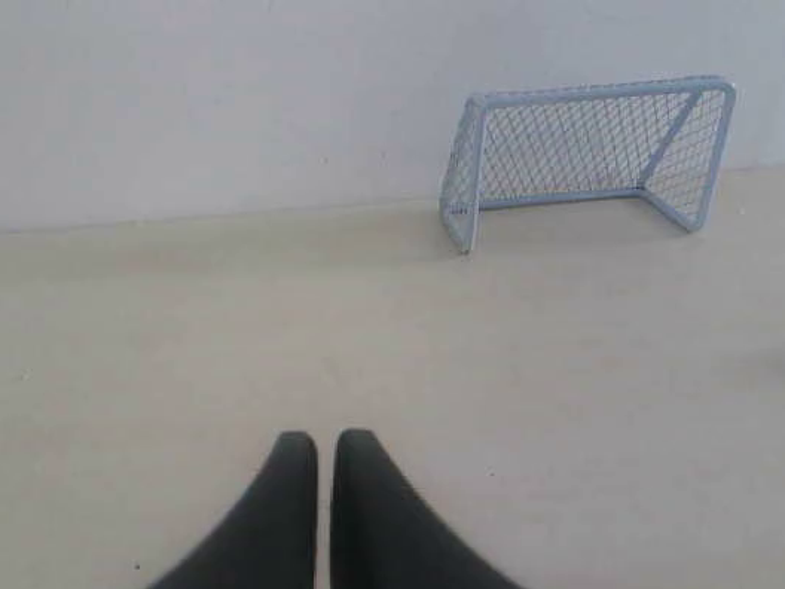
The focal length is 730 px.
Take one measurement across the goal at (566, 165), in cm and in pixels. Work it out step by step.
Actual size ≈ 22.5 cm
Opposite edges: (445, 176), (723, 152)
Apparent size = √((723 − 445)² + (176 − 152)²) = 279 px
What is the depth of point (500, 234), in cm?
63.2
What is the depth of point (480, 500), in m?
0.373
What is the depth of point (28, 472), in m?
0.416
